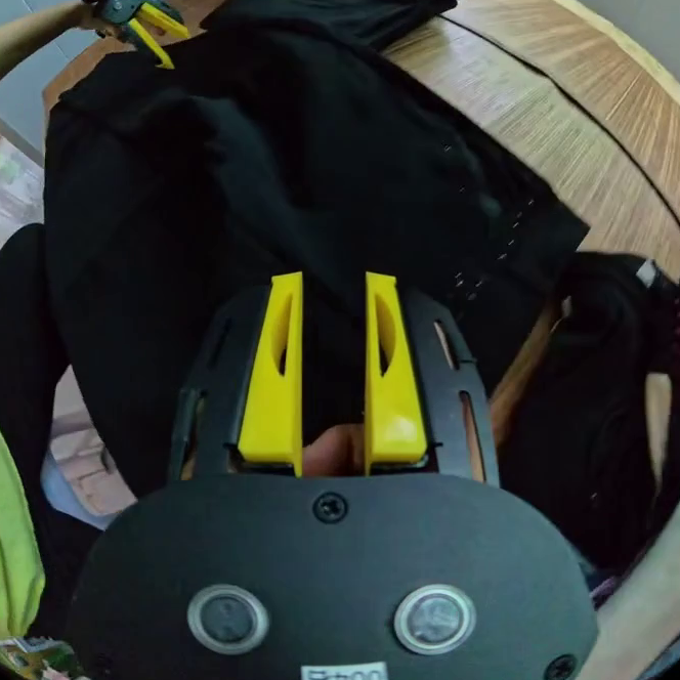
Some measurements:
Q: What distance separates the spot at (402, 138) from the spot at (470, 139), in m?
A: ~0.071 m.
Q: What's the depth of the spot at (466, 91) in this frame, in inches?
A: ~9.7 in.
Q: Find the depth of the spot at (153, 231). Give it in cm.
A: ~23.9 cm.
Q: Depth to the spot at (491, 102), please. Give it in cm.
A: ~24.4 cm.
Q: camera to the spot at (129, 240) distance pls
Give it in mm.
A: ~242 mm.
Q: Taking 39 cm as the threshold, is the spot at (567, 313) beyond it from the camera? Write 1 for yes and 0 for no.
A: 0
